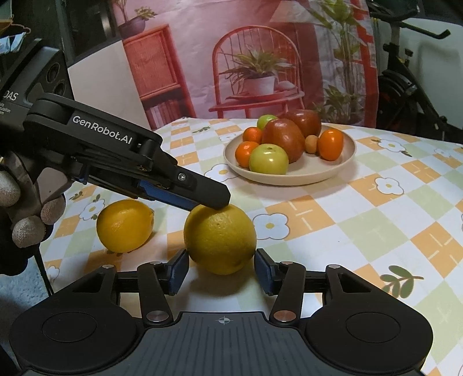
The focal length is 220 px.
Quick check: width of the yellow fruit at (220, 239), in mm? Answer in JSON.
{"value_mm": 48}
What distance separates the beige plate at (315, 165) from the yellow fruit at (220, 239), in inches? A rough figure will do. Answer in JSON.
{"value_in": 8}
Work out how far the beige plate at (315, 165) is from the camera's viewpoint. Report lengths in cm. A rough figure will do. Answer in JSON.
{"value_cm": 27}
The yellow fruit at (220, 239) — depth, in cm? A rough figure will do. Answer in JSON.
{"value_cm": 13}
